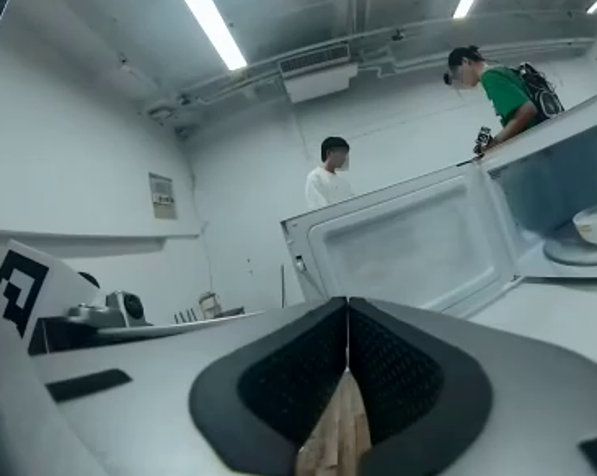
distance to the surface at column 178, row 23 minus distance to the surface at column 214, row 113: -1.49 m.
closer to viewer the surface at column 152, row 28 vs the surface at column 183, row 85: The surface at column 152, row 28.
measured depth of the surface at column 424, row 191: 0.35 m.
